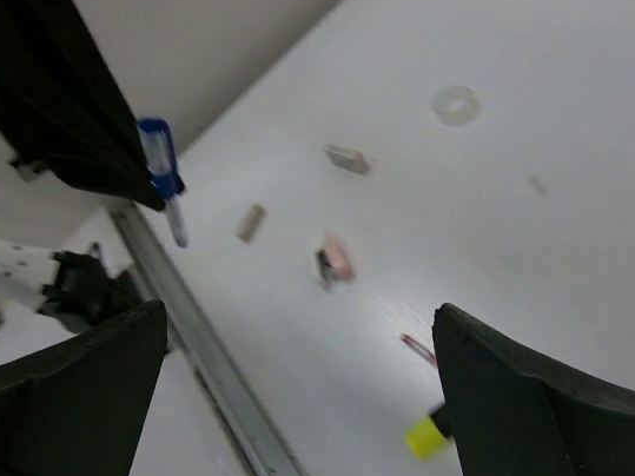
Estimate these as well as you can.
Give me the range from the camera to the spot at [429, 98]. Answer in cm.
Answer:
64.0 centimetres
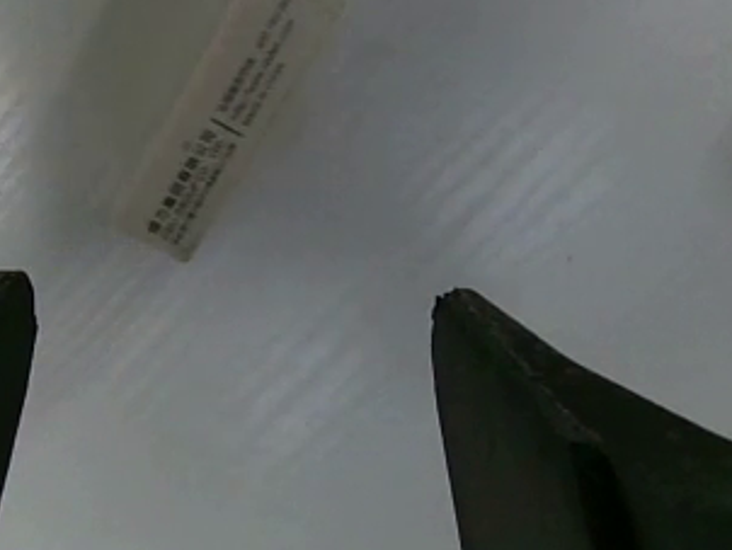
Give me the range from the camera to the spot at [708, 185]. Answer in cm.
Answer:
21.2 centimetres
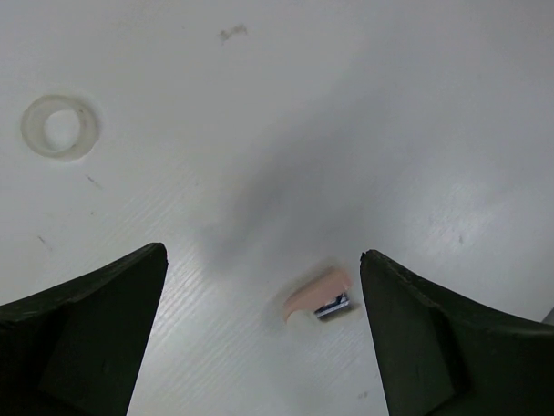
Give me the range from the camera to the spot at [353, 137]. Answer in cm.
Answer:
31.9 centimetres
